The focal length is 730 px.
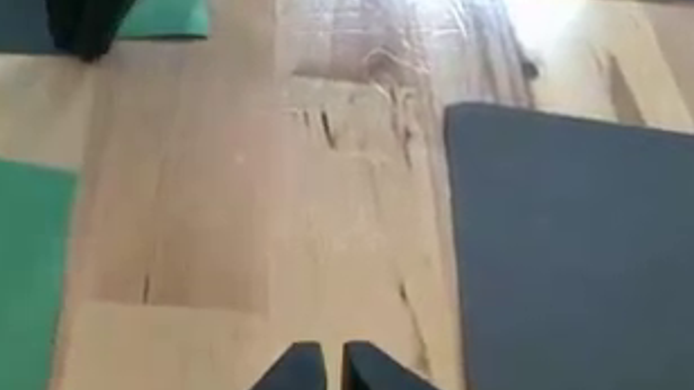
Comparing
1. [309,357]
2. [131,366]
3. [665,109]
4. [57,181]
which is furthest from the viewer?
[665,109]

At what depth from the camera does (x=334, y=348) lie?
0.543 ft

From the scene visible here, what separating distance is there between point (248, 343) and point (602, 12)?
0.602 ft

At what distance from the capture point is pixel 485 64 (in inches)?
9.50

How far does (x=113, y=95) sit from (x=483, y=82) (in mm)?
113

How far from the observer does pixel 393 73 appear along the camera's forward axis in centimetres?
23.0

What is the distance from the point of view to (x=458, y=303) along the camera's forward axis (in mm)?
180

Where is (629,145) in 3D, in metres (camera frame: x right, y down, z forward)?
(0.083, -0.014, 0.228)

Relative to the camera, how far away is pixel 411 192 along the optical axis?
20.0cm

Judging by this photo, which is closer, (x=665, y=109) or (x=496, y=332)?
(x=496, y=332)

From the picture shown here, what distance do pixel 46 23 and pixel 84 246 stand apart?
84 mm

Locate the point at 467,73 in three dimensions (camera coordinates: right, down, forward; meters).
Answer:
(0.037, -0.037, 0.237)

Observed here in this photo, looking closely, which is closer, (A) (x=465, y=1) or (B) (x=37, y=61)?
(B) (x=37, y=61)

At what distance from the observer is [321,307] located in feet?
0.56

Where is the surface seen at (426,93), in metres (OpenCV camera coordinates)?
(0.023, -0.030, 0.227)

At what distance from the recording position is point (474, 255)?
19.0cm

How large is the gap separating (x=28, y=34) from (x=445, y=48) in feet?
0.42

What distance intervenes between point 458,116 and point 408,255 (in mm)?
56

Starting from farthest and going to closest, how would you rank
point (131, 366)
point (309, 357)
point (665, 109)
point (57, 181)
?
1. point (665, 109)
2. point (57, 181)
3. point (131, 366)
4. point (309, 357)

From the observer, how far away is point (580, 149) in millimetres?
223

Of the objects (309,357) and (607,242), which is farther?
(607,242)

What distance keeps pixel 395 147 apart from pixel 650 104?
88mm

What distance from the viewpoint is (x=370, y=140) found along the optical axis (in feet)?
0.69
